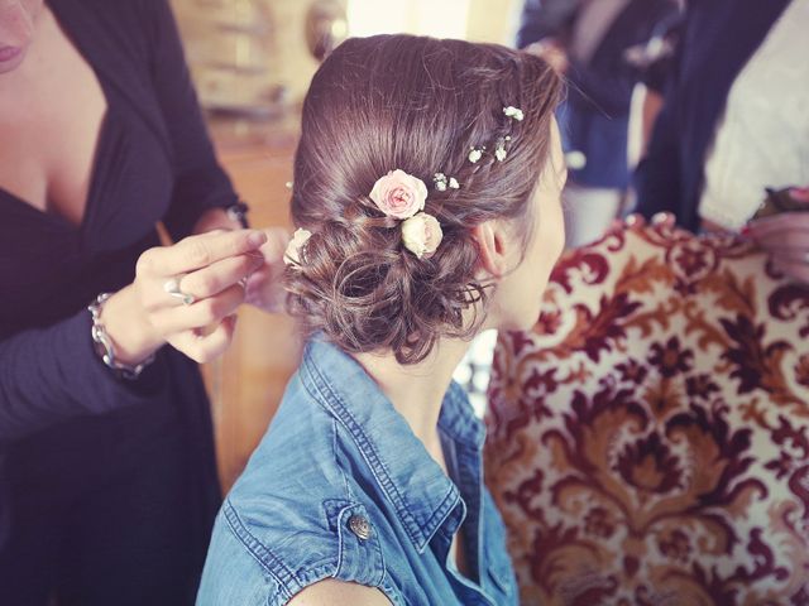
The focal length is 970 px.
The distance from the camera to the point at (799, 436) is 86.3 cm.
Measured from the camera, the silver bracelet located at (108, 344) is 69.3 cm away.
Measured from the camera, the point at (114, 38) is 78.1 cm away.
